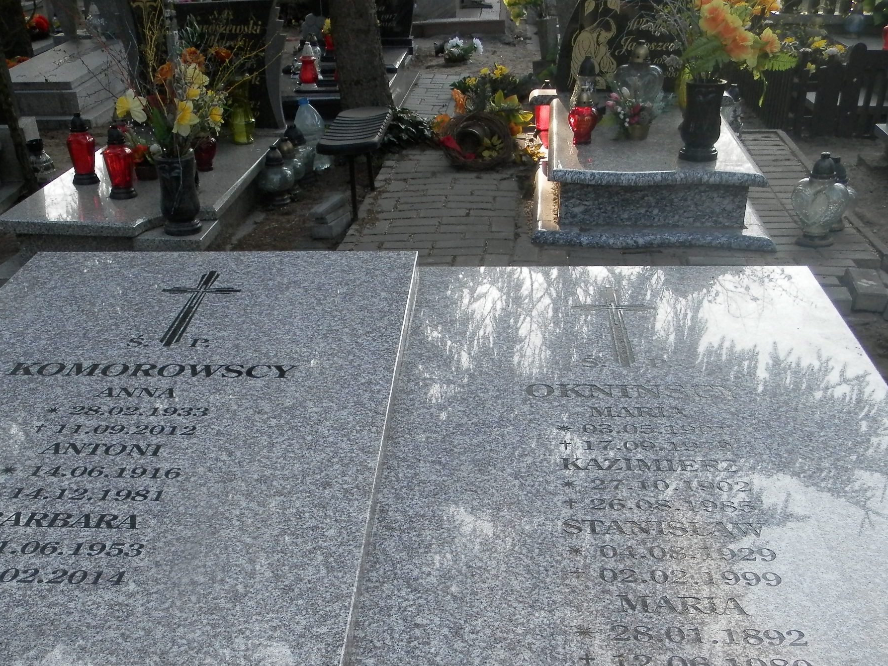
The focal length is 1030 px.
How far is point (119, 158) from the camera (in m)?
3.894
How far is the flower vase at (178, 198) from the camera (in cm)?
371.3
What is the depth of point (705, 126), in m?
3.810
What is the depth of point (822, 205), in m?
3.677
